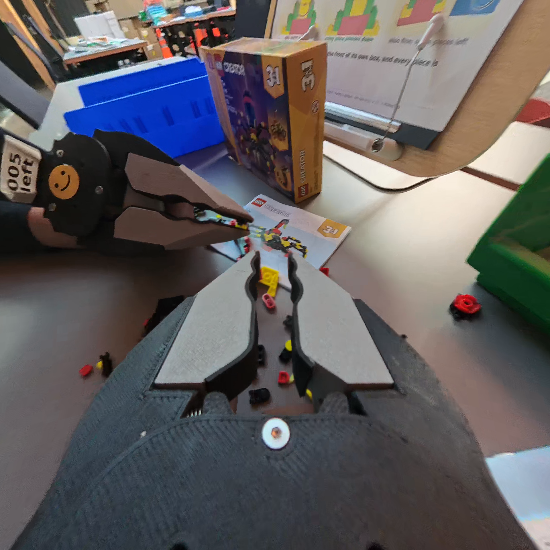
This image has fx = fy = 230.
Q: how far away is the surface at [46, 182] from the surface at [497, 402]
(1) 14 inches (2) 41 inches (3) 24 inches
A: 1
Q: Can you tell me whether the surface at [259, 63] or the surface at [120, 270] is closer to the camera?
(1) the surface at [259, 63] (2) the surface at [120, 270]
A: 1
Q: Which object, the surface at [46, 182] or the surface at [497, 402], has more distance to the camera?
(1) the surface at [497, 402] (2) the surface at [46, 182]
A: 2
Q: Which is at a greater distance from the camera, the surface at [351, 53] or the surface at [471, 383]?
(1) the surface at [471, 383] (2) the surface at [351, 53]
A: 2
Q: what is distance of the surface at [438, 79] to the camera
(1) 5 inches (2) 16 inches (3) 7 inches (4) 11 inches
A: 3
